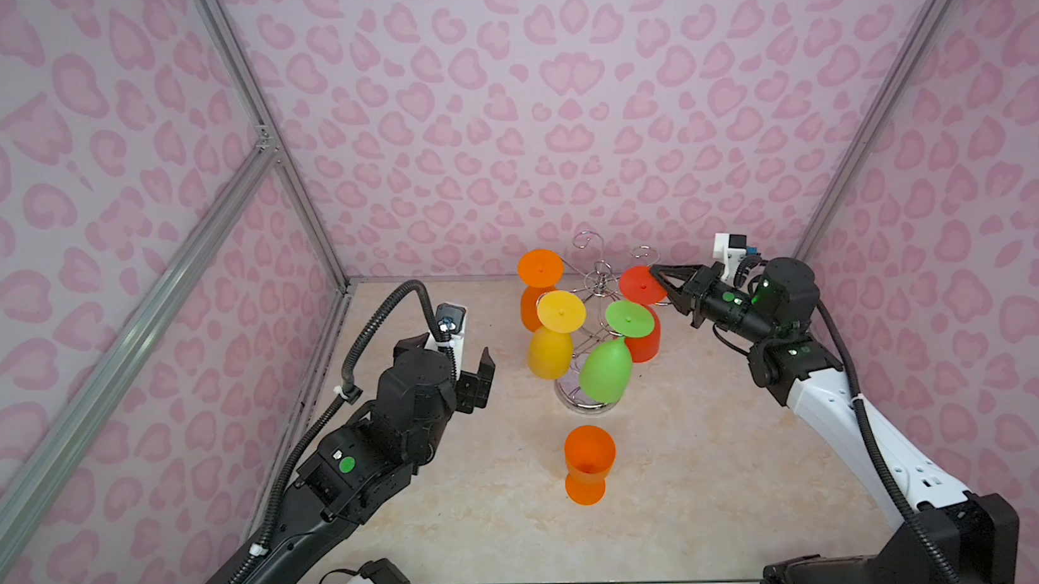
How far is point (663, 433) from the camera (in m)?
0.958
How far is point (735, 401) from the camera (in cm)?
100.2
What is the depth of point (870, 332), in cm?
99.4
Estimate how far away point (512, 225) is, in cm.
113.9
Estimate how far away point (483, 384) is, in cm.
61.3
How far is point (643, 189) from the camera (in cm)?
107.5
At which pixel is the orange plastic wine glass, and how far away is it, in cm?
(590, 456), 75.7 cm
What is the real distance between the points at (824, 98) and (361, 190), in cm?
97.4
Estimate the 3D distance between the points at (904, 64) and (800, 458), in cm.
74.1
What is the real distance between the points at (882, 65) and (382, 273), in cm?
117.2
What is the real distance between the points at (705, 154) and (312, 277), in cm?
94.6
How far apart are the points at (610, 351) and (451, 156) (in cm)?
56.2
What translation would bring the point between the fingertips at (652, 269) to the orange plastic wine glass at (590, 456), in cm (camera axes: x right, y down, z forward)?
-9.4, 29.7, 2.2
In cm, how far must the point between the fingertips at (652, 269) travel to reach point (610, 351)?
14.4
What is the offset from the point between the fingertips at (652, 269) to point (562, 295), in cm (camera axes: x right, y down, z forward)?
-14.1, 4.1, -0.6
